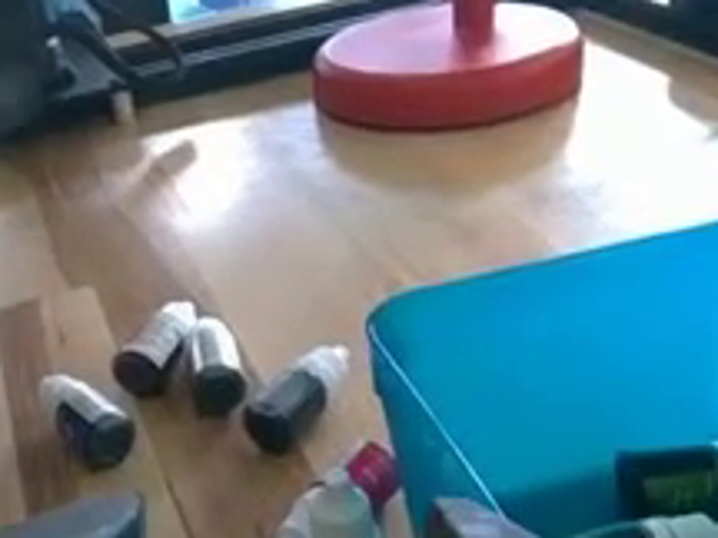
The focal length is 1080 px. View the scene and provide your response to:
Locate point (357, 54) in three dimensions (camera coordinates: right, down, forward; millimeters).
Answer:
(-3, -118, 612)

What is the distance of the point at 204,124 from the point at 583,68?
20.9 cm

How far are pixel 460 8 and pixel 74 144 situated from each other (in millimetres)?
230

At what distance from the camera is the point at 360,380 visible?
37.1cm

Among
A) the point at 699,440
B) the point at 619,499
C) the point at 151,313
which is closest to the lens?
the point at 619,499

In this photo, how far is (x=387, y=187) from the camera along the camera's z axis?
0.515 metres

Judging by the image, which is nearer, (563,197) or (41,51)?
(563,197)

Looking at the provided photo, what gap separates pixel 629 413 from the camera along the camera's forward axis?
315mm

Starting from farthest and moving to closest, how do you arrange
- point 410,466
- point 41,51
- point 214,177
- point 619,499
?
1. point 41,51
2. point 214,177
3. point 619,499
4. point 410,466

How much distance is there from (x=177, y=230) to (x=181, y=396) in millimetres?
140

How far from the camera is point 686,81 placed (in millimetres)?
601

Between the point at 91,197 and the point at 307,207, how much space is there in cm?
11.8

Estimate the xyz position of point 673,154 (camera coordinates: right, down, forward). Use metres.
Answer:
(0.139, -0.051, 0.519)

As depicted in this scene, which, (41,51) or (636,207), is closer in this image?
(636,207)

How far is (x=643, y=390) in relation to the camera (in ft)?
1.031

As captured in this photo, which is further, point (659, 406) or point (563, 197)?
point (563, 197)

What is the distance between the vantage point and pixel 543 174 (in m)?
0.513

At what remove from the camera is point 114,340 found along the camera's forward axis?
0.408 m

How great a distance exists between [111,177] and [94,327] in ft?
0.529

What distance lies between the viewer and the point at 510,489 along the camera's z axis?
1.016 ft

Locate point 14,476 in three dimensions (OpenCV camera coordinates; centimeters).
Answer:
(-11.2, 6.7, 33.5)

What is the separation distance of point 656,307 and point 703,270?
0.016 m

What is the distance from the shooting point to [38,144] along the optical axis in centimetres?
62.2
